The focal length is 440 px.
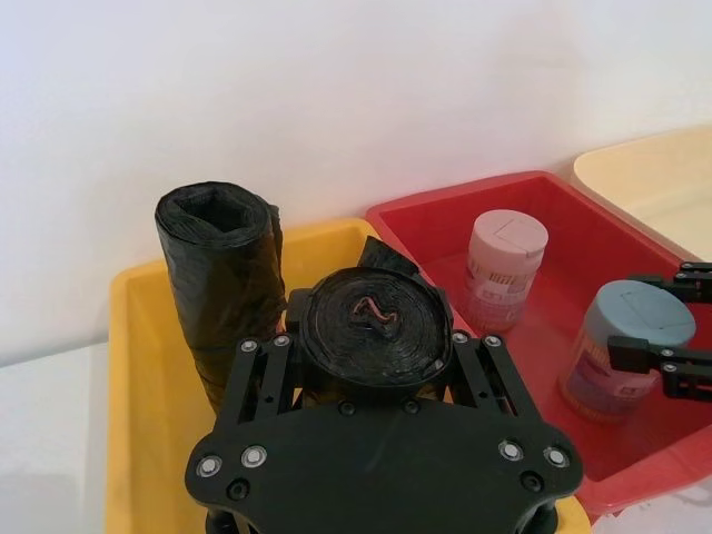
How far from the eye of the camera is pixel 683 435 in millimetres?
277

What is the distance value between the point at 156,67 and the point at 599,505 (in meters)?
0.304

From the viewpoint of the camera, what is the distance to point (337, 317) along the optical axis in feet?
0.475

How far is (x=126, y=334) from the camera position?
0.260 metres

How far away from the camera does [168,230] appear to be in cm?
17.0

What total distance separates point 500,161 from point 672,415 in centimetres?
23.1

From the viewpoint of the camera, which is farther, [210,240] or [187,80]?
[187,80]

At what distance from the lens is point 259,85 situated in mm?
265

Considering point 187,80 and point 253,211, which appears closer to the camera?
point 253,211

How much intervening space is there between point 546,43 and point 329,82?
181 mm

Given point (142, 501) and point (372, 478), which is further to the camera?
point (142, 501)

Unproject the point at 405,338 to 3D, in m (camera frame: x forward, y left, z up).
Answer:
(0.141, -0.016, -0.023)

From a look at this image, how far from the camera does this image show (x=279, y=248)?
20.2 centimetres

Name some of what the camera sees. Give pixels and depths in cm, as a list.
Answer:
- garbage bag [376,329]: 14.2 cm

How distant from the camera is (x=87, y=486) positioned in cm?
25.7

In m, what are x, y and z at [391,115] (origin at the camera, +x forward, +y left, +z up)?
(0.312, -0.026, 0.109)

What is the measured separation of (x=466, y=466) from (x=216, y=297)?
121 mm

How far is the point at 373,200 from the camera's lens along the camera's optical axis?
0.356 meters
